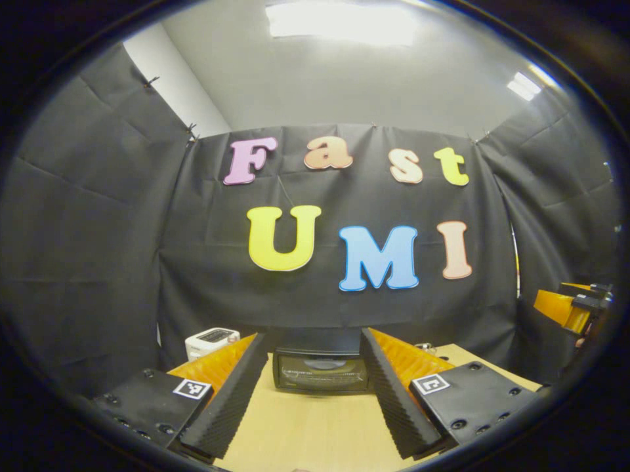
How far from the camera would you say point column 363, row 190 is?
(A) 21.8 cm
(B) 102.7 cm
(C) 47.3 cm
(B)

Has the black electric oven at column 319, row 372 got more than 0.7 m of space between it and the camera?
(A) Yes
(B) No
(B)

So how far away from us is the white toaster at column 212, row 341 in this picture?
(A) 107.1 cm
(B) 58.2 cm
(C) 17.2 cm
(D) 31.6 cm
(B)

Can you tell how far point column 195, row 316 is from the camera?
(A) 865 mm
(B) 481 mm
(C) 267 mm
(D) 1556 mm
(A)

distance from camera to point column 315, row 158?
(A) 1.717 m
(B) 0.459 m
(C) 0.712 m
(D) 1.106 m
(D)

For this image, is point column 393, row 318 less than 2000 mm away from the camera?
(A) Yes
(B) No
(A)

